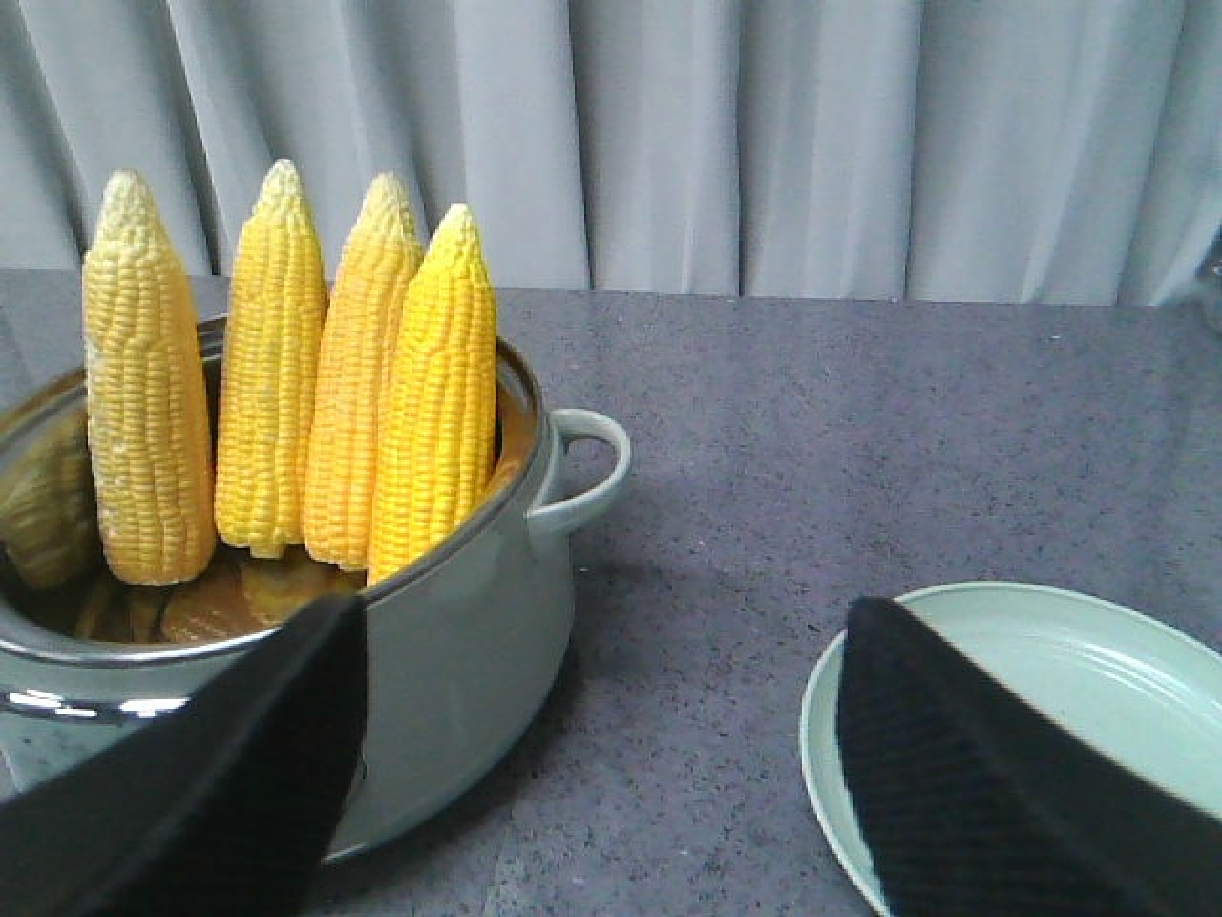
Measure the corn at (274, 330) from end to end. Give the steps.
Actual span ~ 18.5 cm
Edge pixels: (252, 554), (291, 162)
Span in pixels = sqrt((291 - 252)**2 + (554 - 162)**2) = 394 px
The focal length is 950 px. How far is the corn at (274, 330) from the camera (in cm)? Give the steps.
Distance = focal length * actual span / span in pixels = 950 * 18.5 / 394 = 44.6 cm
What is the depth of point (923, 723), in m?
0.096
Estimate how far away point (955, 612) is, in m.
0.443
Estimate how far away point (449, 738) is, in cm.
34.9
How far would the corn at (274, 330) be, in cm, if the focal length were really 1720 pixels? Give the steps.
Distance = focal length * actual span / span in pixels = 1720 * 18.5 / 394 = 80.8 cm
